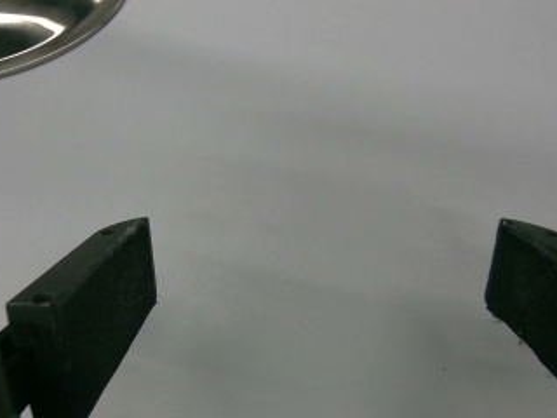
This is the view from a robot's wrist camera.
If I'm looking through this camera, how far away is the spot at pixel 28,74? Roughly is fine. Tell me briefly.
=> 171 millimeters from the camera.
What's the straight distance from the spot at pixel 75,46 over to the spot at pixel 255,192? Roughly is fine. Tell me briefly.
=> About 120 millimeters apart.
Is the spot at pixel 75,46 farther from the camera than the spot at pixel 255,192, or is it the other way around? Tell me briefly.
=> Farther: the spot at pixel 75,46
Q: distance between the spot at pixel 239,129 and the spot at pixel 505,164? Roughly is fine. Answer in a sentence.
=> The distance is about 103 millimeters.
